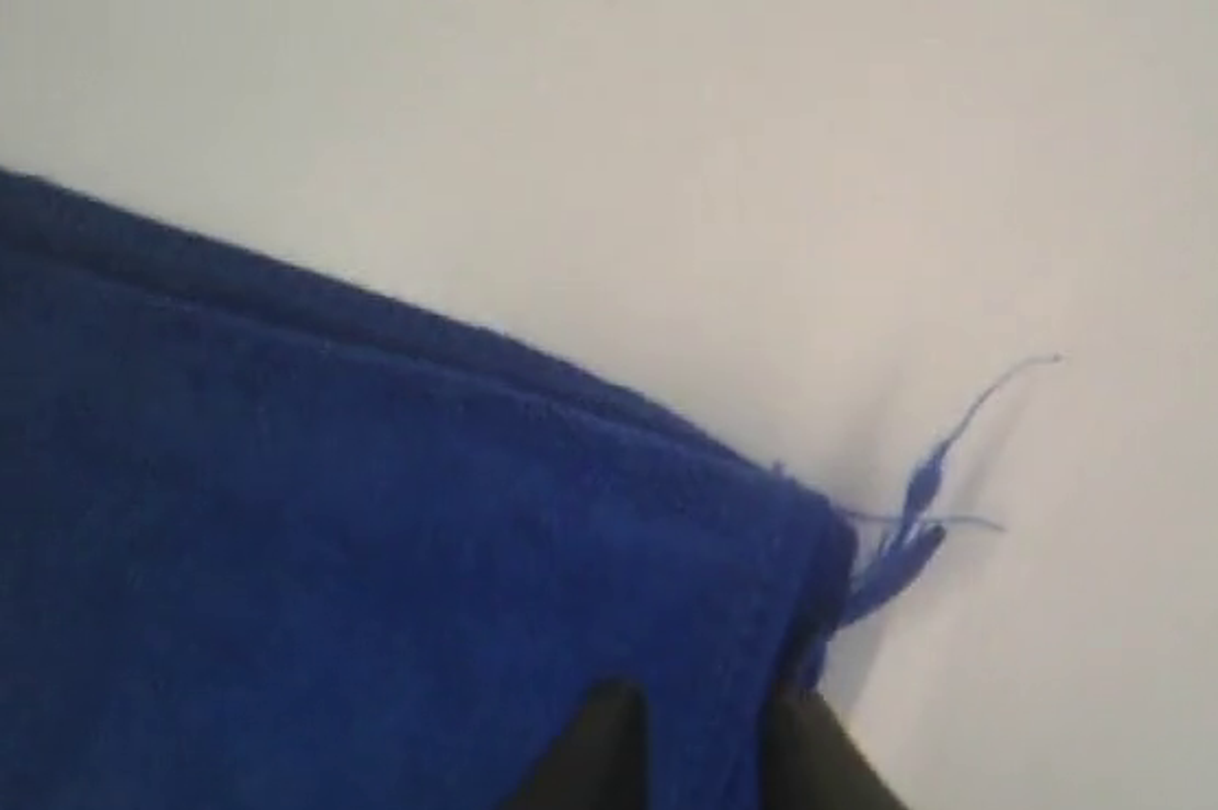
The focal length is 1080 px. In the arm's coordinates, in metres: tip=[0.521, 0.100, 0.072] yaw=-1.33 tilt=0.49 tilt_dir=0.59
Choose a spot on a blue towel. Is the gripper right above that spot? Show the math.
Blue towel: pixel (329, 614)
Spot straight below the gripper: (743, 715)
Offset right in the image ≈ -0.068 m
Offset up in the image ≈ 0.014 m
Image right, in the arm's axes = (cos(yaw), sin(yaw)) = (cos(-1.33), sin(-1.33)) = (0.238, -0.971)
Image up, in the arm's axes = (-sin(yaw), cos(yaw)) = (0.971, 0.238)
Move = offset right * image right + offset up * image up = -0.068 * (0.238, -0.971) + 0.014 * (0.971, 0.238) = (-0.003, 0.069) m
Goal = tip + move = (0.521, 0.100) + (-0.003, 0.069) = (0.518, 0.169) m
Length of the move = sqrt((-0.003)^2 + 0.069^2) = 0.069 m
Lined up (within 0.02 m)? 0.069 >= 0.02, so no
